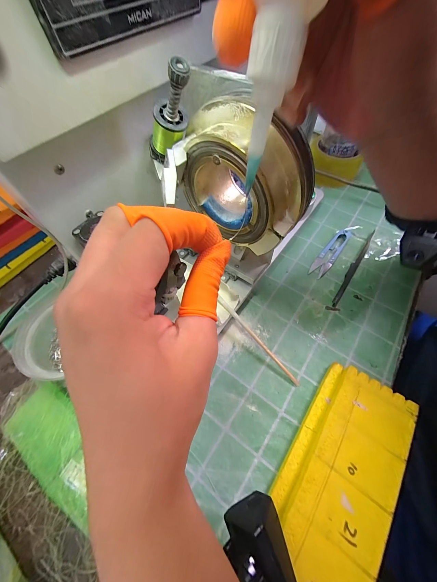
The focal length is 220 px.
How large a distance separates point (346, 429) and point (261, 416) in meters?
0.079

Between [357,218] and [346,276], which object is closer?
[346,276]

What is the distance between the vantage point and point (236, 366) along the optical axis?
10.36 inches

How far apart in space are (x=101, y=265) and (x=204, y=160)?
120mm

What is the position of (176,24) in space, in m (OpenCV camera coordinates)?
(-0.034, -0.216, 0.180)

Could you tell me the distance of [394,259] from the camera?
328mm

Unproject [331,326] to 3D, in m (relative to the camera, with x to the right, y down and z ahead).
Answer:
(0.145, 0.045, 0.285)

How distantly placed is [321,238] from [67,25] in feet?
1.148

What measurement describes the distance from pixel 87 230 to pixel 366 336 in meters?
0.342

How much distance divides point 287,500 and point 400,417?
12.9 centimetres

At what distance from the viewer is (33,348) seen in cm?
23.5

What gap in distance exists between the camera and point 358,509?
17.9 cm

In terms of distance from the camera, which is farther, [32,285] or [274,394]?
[32,285]

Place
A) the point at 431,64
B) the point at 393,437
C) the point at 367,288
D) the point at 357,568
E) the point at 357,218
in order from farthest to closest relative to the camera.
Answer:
the point at 357,218 → the point at 367,288 → the point at 393,437 → the point at 357,568 → the point at 431,64

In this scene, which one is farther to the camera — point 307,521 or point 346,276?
point 346,276

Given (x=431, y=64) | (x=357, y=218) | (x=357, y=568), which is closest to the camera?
(x=431, y=64)

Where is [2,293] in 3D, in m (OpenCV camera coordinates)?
(-0.315, 0.004, 0.324)

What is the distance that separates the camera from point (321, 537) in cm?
17.1

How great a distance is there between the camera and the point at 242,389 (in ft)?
0.812

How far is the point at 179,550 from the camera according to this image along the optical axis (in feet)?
0.314

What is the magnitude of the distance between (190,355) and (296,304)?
0.758 ft

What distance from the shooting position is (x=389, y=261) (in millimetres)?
329

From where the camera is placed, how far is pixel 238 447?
0.224 metres
